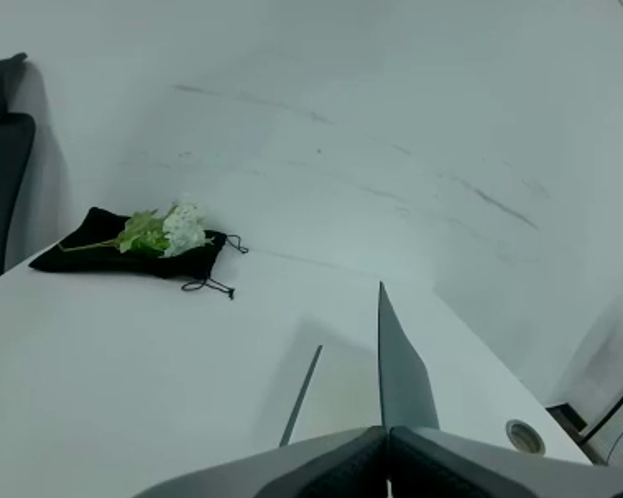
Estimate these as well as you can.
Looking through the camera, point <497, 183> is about 22.3 inches away.
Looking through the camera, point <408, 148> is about 21.5 inches away.
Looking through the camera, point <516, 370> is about 32.7 inches away.
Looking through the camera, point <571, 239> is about 24.5 inches away.
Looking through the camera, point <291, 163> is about 21.8 inches away.
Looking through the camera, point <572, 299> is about 28.1 inches away.
